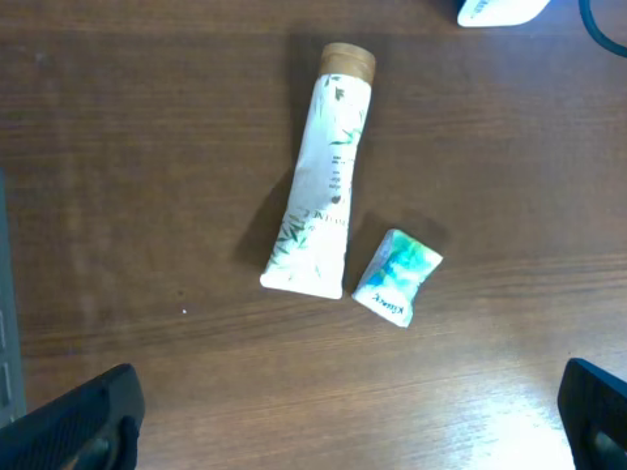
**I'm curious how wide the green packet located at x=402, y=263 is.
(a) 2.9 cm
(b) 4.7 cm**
b

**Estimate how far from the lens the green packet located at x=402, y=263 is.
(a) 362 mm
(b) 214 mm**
a

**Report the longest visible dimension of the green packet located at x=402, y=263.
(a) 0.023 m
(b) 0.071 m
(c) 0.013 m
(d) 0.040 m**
b

